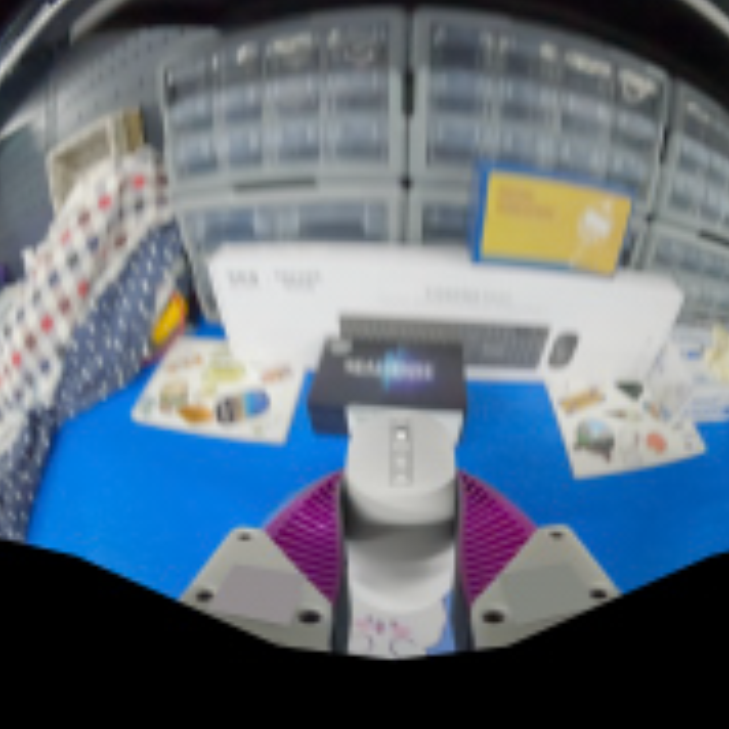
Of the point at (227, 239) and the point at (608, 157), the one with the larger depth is the point at (227, 239).
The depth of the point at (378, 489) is 125 mm.
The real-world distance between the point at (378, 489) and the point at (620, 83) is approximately 402 mm.
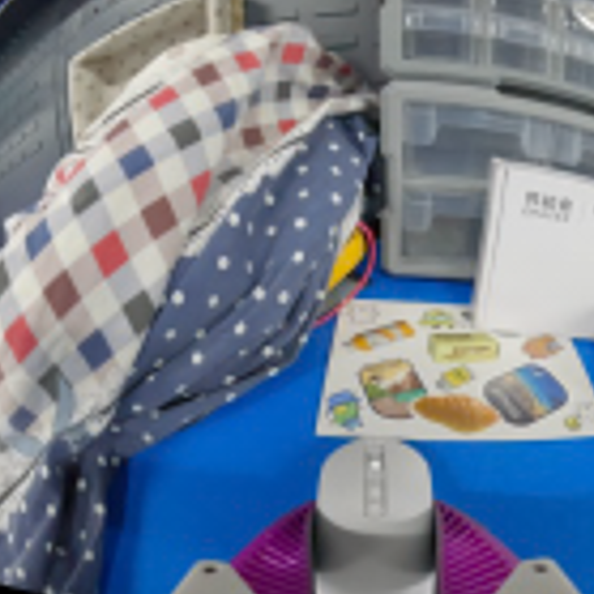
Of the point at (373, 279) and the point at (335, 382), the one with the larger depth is the point at (373, 279).
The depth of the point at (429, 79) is 247 mm.
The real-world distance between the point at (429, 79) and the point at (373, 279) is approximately 203 mm.
